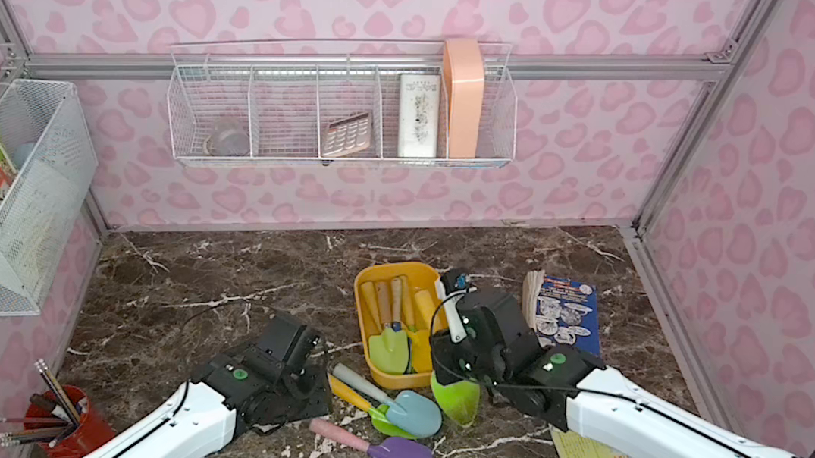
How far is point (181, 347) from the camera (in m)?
1.041
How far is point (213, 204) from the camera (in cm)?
123.9
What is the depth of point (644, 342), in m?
1.044
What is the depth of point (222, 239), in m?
1.218
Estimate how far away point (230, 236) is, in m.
1.233
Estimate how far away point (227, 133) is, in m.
0.950
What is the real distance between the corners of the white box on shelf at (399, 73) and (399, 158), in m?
0.138
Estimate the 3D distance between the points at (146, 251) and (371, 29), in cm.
63.6
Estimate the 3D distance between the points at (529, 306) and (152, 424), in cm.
76.0
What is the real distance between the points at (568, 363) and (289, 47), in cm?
69.5
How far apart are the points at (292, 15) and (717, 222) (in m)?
0.854
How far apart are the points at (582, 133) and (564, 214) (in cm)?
20.9
